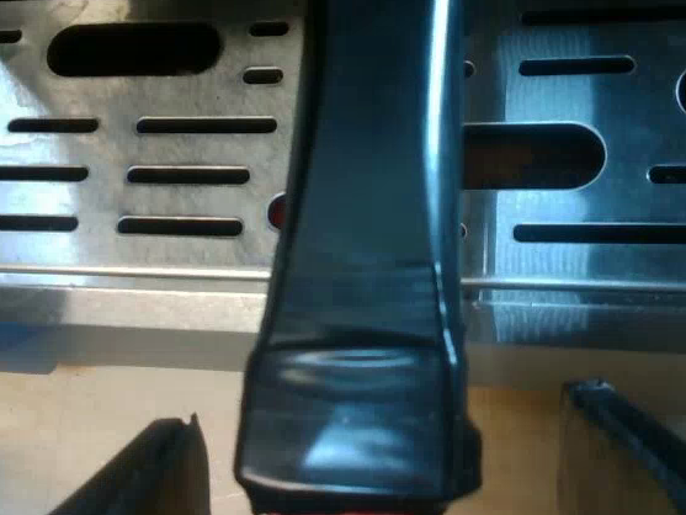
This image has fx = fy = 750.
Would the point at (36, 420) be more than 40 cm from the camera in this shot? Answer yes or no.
no
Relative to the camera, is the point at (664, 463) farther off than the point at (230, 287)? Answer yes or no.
no
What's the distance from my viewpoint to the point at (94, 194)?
The image puts the point at (94, 194) at a depth of 21.9 cm.
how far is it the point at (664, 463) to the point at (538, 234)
In the real scene, the point at (664, 463) and the point at (538, 234) are separated by 11.2 cm, point to point.
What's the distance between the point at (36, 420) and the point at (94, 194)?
The straight-line distance between the point at (36, 420) and the point at (94, 194) is 9.2 cm.
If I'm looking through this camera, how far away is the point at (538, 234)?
From the viewpoint of this photo, the point at (538, 234) is 19.1 cm away.
